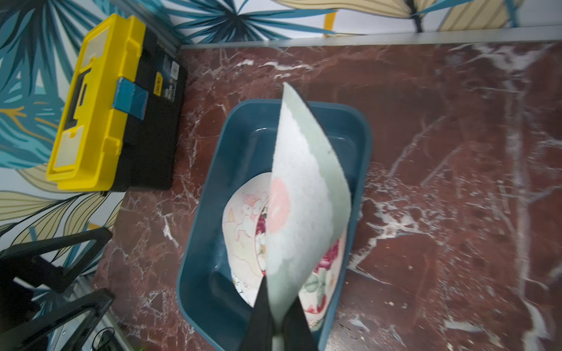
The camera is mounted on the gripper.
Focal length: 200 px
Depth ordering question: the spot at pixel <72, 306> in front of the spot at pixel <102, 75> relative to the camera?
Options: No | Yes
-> Yes
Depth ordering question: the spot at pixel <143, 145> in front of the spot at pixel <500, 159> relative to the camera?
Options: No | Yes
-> No
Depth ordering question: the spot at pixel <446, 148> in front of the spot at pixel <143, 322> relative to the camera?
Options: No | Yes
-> Yes
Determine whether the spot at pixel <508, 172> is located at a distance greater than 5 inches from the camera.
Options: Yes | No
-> Yes
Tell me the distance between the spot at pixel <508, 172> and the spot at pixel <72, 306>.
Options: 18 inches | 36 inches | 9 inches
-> 18 inches
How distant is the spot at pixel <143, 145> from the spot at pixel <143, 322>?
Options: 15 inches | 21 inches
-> 15 inches
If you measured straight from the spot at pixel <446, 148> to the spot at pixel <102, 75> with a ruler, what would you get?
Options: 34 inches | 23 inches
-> 23 inches
